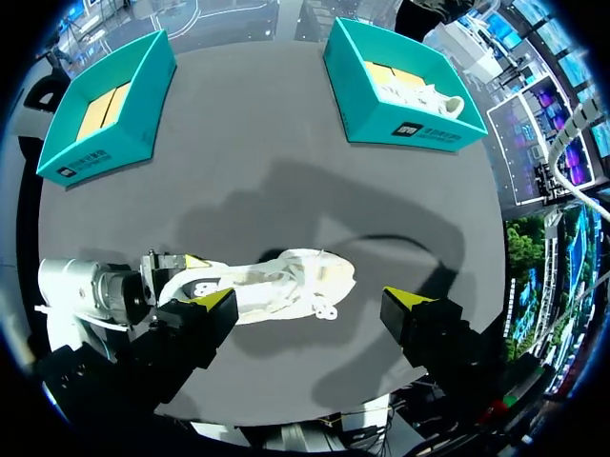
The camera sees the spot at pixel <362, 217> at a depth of 37.2 centimetres.
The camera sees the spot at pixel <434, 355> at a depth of 5.5 centimetres.
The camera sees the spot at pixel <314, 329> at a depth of 32.5 centimetres.
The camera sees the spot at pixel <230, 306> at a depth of 9.4 centimetres.
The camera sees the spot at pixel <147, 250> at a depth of 28.3 centimetres.
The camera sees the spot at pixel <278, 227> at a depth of 34.0 centimetres.
